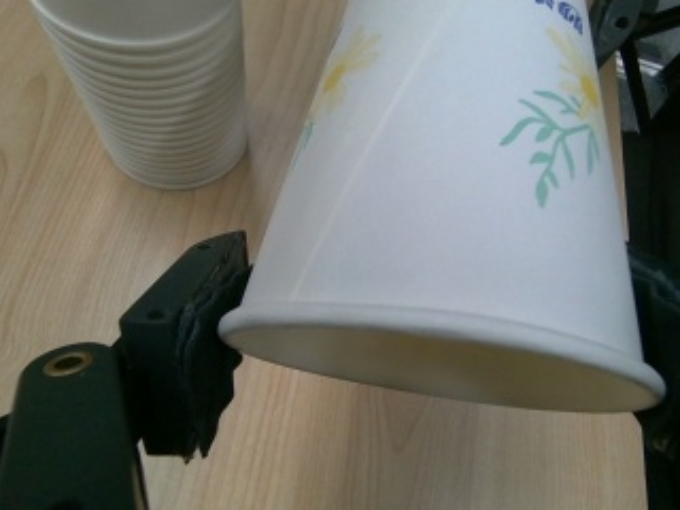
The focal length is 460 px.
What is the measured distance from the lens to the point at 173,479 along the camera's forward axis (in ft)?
0.624

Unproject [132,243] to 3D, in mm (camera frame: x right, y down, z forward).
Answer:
(-100, -6, 226)

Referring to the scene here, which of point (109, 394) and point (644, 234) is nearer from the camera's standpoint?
point (109, 394)

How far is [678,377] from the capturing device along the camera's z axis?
0.214 ft

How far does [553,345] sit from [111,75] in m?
0.175

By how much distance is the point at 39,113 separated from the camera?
0.247 metres

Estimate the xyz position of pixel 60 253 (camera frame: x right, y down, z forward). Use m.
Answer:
(-0.130, -0.001, 0.220)

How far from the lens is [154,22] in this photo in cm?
14.8

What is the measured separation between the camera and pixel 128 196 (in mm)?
235

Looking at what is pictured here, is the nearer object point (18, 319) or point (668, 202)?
point (18, 319)

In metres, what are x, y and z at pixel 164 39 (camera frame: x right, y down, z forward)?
(-0.058, -0.071, 0.154)

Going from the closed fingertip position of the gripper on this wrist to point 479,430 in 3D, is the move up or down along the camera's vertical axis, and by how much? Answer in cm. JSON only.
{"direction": "down", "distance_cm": 7.6}

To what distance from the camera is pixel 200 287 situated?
74mm

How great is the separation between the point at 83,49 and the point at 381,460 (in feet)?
0.646

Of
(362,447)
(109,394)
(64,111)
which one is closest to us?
(109,394)

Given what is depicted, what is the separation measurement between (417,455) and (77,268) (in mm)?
178

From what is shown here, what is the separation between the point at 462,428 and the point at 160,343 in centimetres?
18.2

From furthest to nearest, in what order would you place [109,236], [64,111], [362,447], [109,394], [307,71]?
[307,71], [64,111], [109,236], [362,447], [109,394]

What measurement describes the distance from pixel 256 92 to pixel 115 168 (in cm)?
8.9

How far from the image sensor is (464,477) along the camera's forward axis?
0.672ft

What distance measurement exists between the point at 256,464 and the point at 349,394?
50 millimetres

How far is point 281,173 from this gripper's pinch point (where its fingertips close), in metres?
0.157

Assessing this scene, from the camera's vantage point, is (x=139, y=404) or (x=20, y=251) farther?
(x=20, y=251)

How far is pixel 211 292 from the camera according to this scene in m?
0.075

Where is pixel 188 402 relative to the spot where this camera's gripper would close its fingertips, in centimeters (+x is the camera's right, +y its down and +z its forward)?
(-3.8, 1.6, -4.2)

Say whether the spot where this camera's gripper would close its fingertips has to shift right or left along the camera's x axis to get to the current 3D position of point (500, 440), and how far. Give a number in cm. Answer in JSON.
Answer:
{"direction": "right", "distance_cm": 6.0}

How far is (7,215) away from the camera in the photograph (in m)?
0.223
